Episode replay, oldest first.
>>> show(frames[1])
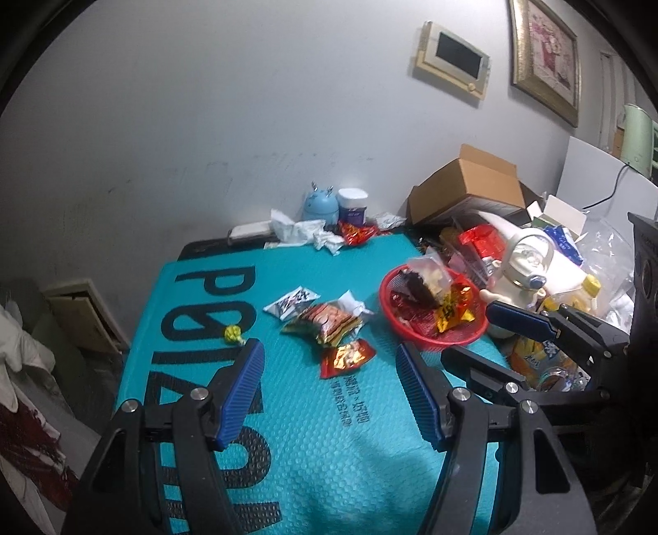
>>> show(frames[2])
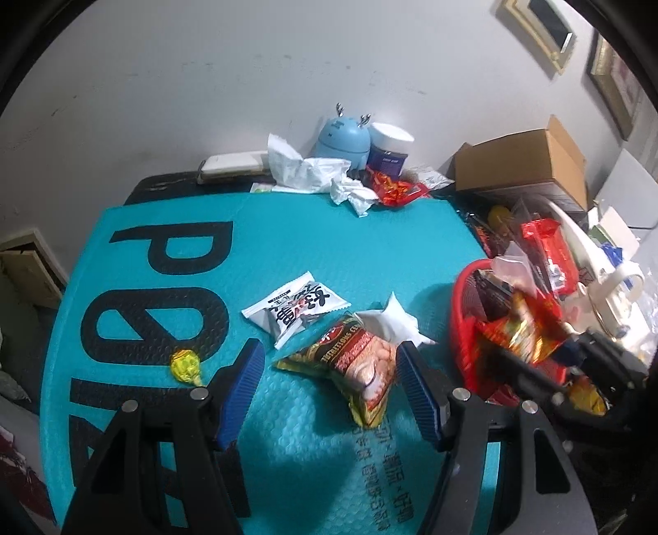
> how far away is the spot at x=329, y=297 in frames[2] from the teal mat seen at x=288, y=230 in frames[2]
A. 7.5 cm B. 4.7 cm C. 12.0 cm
C.
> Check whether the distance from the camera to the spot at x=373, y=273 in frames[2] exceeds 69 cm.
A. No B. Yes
A.
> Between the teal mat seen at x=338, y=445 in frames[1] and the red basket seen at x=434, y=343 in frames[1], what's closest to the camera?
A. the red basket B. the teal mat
B.
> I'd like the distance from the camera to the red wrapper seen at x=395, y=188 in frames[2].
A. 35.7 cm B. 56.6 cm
A.
